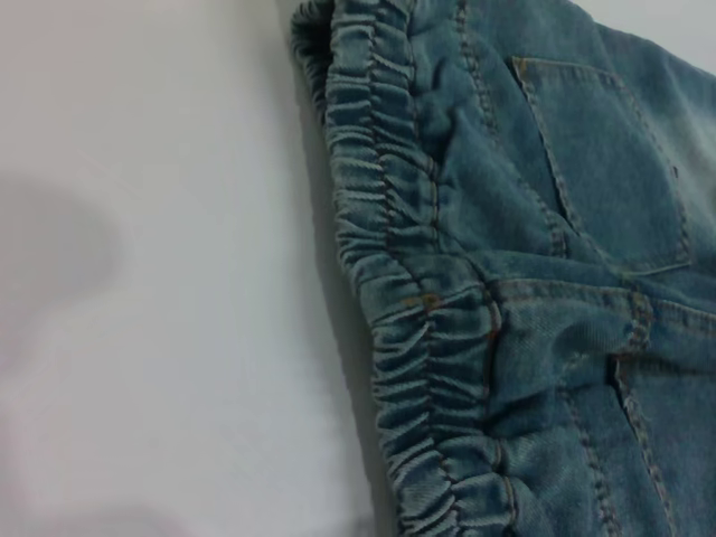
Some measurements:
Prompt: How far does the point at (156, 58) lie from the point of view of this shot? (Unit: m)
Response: Depth: 0.261 m.

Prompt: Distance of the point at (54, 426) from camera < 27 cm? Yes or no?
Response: Yes.

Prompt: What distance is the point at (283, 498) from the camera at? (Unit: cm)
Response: Its depth is about 23.4 cm.

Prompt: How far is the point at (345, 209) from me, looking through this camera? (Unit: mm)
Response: It's roughly 274 mm from the lens.

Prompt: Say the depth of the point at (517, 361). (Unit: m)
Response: 0.269 m from the camera.

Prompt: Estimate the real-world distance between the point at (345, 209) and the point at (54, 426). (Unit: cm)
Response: Roughly 13.1 cm.

